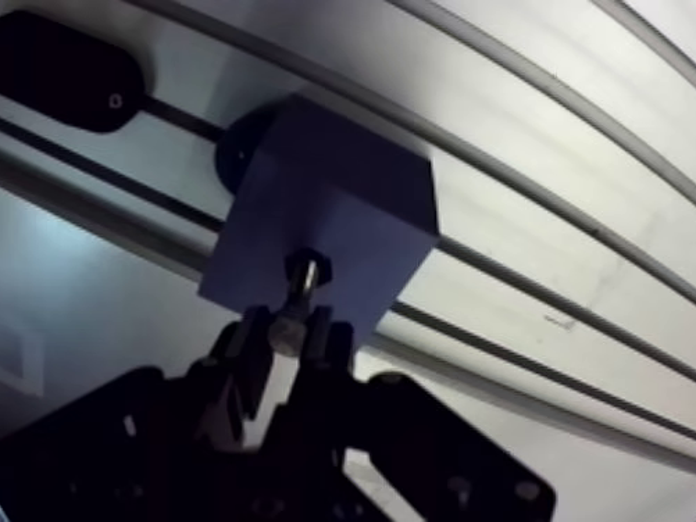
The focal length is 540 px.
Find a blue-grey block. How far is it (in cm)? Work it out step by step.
Location: (335, 196)
Endpoints: (239, 189), (411, 276)
Apparent size = √((411 − 239)² + (276 − 189)²) = 193 px
Actual size ≈ 7.3 cm
Depth = focal length × actual size / apparent size = 540 × 7.3 / 193 = 20.4 cm
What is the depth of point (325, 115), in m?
0.23
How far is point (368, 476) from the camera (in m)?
0.40
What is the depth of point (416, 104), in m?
0.24
